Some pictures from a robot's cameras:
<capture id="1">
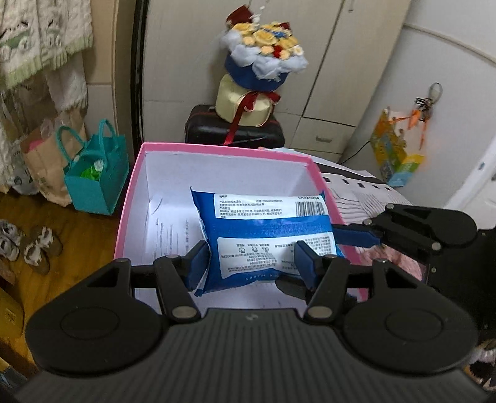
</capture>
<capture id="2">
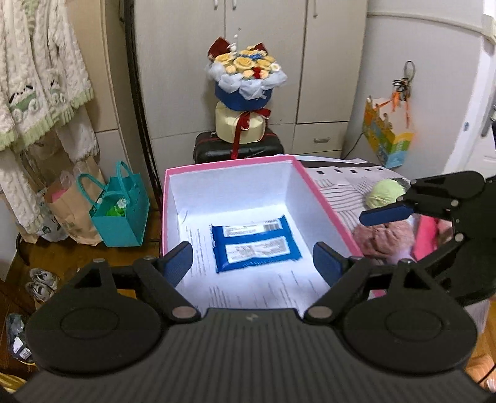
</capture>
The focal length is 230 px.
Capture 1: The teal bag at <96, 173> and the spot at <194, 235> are 69.3 centimetres apart.
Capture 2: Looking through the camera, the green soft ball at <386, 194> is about 38.6 centimetres away.
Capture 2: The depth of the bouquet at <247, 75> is 65.1 centimetres.
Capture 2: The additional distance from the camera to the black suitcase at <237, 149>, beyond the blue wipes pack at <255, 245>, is 51.3 centimetres.
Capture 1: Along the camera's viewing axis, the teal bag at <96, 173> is 74.1 centimetres out.
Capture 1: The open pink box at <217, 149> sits 25.5 centimetres from the camera.
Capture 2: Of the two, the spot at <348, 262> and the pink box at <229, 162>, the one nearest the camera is the spot at <348, 262>.
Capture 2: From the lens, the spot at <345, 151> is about 131.4 centimetres away.
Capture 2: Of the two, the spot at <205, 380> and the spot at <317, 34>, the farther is the spot at <317, 34>.
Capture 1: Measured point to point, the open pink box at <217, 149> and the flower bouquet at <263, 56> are 43.1 centimetres apart.
